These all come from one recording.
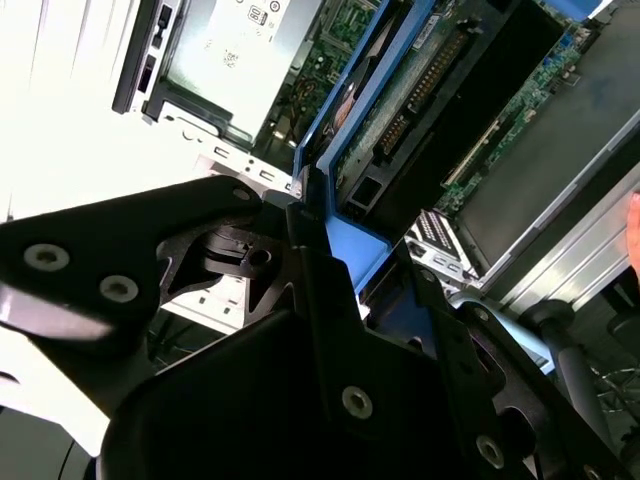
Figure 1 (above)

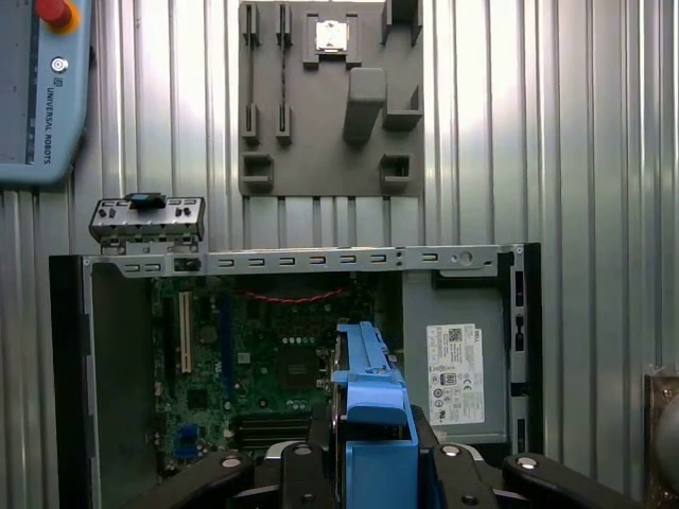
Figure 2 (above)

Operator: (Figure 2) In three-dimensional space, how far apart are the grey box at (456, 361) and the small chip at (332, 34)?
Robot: 36.1 cm.
